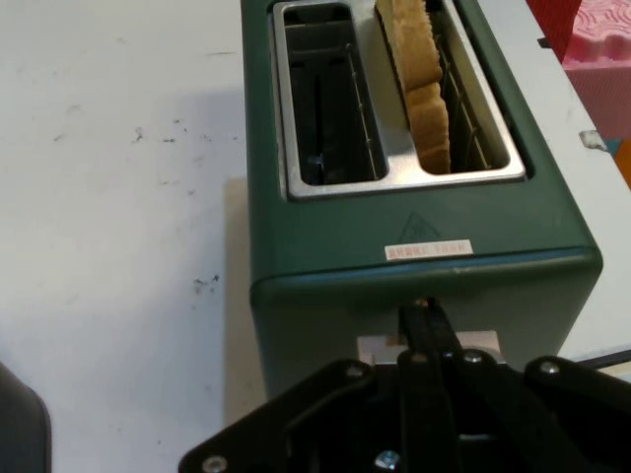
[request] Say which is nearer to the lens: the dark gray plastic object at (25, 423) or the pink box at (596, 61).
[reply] dark gray plastic object
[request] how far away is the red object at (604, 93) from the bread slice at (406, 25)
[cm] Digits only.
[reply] 86.4
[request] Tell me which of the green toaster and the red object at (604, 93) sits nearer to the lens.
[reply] green toaster
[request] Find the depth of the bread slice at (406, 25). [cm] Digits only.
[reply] 22.8
